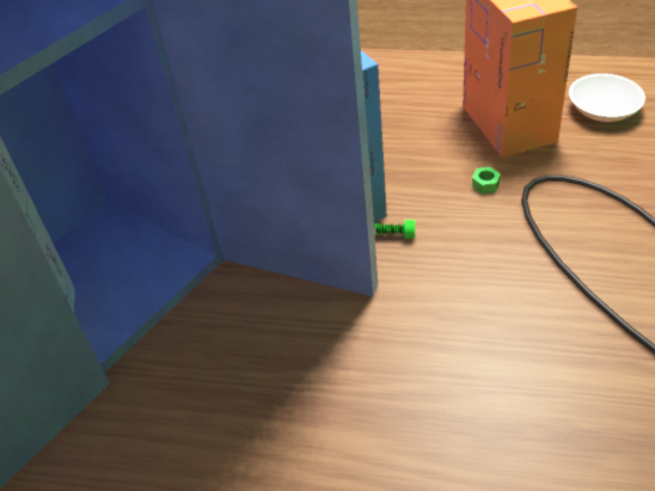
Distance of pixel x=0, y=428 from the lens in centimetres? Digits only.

58.9

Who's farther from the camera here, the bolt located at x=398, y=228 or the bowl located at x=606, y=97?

bowl

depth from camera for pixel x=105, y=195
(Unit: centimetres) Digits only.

81.8

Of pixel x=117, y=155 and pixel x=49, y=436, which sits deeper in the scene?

pixel x=117, y=155

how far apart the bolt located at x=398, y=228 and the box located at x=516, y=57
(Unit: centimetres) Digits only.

20.5

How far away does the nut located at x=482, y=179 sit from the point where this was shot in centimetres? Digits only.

80.7

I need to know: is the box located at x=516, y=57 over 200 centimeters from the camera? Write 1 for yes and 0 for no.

0

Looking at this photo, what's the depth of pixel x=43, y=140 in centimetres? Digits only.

72.6

